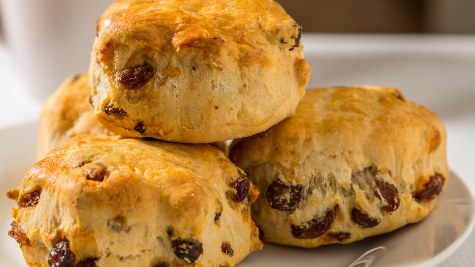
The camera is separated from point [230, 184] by 19.0 centimeters.
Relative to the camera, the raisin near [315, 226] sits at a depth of 20.3 centimeters.
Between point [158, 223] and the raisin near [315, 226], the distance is 5.3 centimeters.
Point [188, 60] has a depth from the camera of 18.7 centimeters.
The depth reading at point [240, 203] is 19.4 centimeters.
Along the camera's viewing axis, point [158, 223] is 17.0 centimeters out.
